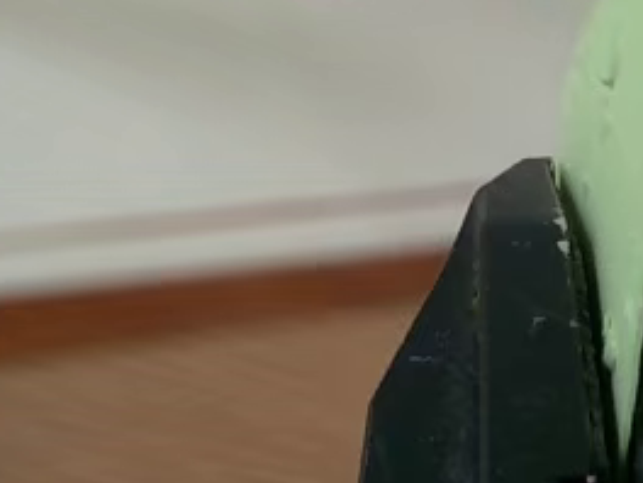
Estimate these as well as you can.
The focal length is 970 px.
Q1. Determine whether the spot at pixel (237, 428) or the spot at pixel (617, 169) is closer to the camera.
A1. The spot at pixel (617, 169)

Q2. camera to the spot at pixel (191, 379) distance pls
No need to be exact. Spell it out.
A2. Twenty-three centimetres

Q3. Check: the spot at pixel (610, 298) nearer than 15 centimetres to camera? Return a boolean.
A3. True

